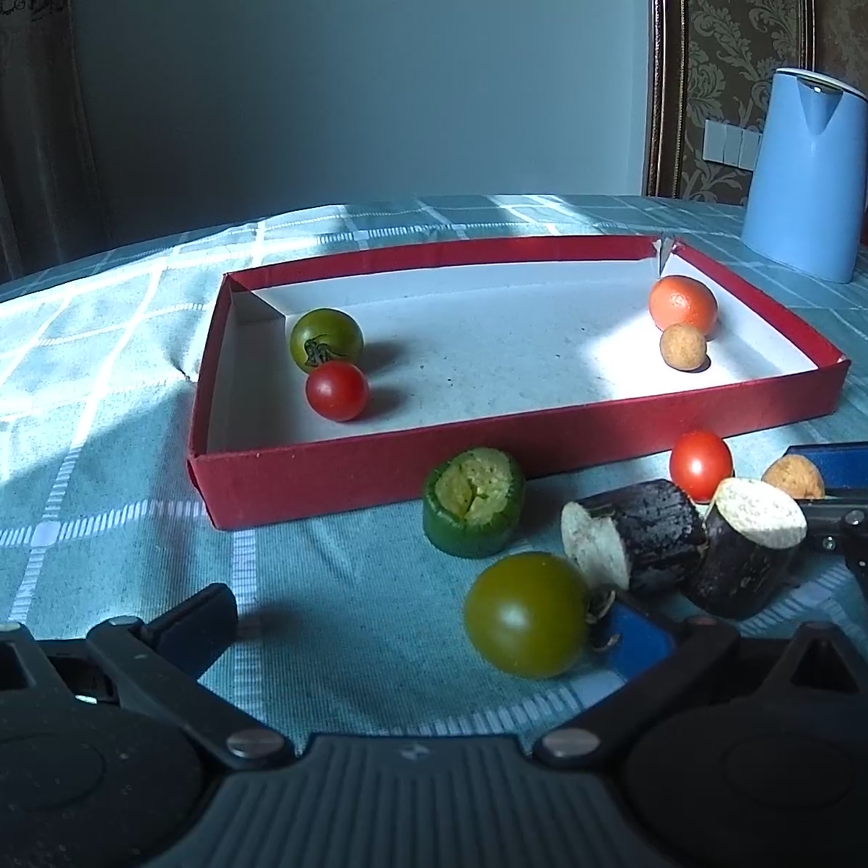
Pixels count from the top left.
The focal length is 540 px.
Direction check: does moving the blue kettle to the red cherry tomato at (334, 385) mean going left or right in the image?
Left

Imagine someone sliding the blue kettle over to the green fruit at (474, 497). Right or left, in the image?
Left

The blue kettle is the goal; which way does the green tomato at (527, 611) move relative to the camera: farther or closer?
Farther

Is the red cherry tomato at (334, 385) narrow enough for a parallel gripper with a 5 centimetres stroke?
Yes

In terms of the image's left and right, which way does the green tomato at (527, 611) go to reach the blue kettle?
Right

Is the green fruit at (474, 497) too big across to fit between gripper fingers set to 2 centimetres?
Yes

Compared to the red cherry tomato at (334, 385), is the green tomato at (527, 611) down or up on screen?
Down

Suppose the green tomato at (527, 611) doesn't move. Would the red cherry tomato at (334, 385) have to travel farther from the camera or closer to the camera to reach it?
Closer

